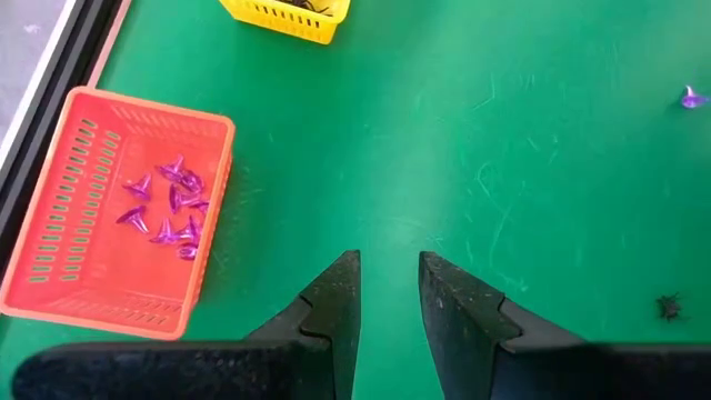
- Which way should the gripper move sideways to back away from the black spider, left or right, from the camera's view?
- left
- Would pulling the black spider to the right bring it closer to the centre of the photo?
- no
